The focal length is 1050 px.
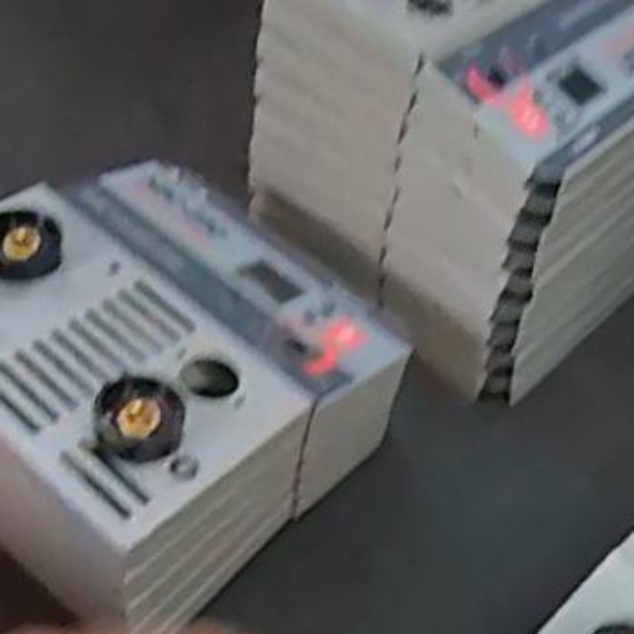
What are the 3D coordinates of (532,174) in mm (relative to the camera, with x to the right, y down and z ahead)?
(90, -59, 435)

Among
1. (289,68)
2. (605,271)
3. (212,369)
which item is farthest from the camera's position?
(605,271)

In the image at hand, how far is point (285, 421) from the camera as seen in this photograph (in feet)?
1.225

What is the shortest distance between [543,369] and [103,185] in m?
0.237

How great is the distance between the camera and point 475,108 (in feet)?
1.431

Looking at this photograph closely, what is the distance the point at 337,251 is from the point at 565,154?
0.142m

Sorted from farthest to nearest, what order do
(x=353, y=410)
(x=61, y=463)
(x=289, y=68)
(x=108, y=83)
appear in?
(x=108, y=83)
(x=289, y=68)
(x=353, y=410)
(x=61, y=463)

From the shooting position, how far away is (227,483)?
0.357m

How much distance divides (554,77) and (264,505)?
0.226m

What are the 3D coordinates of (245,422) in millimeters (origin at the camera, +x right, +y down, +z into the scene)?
(-25, 37, 367)

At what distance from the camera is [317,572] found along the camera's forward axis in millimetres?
432

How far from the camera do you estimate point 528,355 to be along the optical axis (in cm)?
51.7

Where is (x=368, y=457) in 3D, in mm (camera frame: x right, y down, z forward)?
(23, 64, 484)

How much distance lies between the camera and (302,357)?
1.347 ft

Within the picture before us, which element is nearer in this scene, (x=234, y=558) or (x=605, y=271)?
(x=234, y=558)

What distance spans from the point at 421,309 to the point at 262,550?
14.8 cm

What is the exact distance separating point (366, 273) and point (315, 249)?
0.034 meters

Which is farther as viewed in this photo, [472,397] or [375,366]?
[472,397]

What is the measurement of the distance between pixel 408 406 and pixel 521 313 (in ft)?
0.232

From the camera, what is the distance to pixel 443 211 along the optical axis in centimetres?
47.5

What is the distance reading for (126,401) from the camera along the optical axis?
0.355m

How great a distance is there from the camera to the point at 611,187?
1.602 feet
